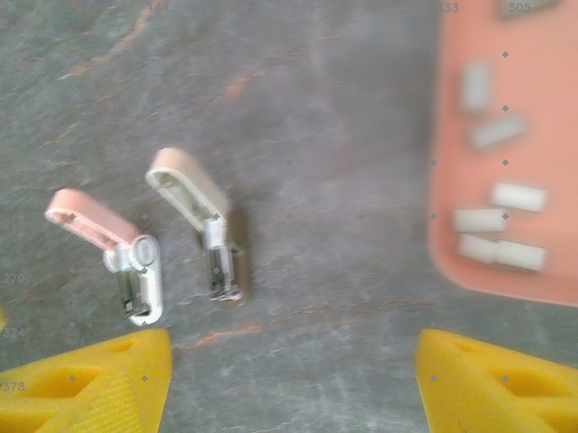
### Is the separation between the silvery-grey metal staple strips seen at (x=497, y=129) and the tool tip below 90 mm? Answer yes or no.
no

